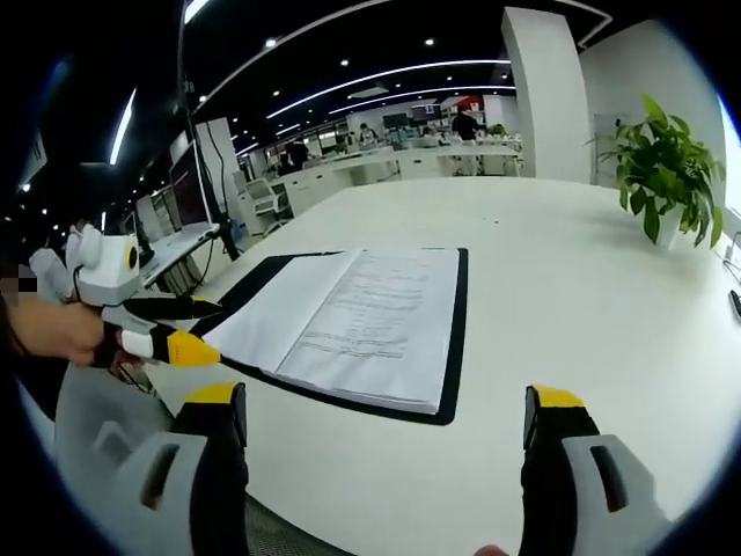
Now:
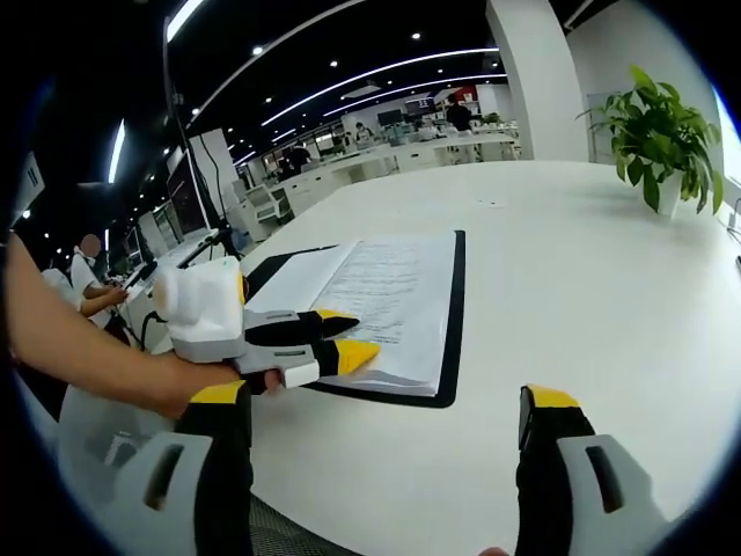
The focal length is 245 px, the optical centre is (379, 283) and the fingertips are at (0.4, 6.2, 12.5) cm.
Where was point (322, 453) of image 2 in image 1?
[323, 461]
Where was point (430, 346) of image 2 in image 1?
[432, 366]
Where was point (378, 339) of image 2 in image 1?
[381, 354]
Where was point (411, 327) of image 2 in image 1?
[414, 344]
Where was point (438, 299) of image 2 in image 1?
[440, 318]
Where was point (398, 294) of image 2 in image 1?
[402, 310]
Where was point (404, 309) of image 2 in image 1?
[408, 326]
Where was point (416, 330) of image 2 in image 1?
[419, 347]
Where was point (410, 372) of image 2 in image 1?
[412, 389]
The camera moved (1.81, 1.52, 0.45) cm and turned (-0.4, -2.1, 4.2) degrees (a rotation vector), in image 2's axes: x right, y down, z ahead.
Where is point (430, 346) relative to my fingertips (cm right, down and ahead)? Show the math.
Match in image 1: (432, 366)
Lens distortion: too large to triangulate
Depth ~ 21.6 cm
Right of the camera ~ 4.6 cm
Down from the camera ~ 5.9 cm
From the fingertips = (right, down, depth) - fingertips = (4.6, 5.9, 21.6) - (0.4, 6.2, 12.5) = (4.2, -0.3, 9.1) cm
Would the fingertips close on that exact spot? no
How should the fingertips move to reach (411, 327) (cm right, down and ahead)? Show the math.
Match in image 1: (414, 344)
Lens distortion: too large to triangulate
Depth ~ 24.3 cm
Right of the camera = (x - centre x) * depth / focal length = (411 - 379) * 24.3 / 245 = 3.2 cm
Down from the camera = (y - centre y) * depth / focal length = (327 - 283) * 24.3 / 245 = 4.4 cm
From the fingertips = (right, down, depth) - fingertips = (3.2, 4.4, 24.3) - (0.4, 6.2, 12.5) = (2.8, -1.8, 11.8) cm
Would the fingertips close on that exact spot? no
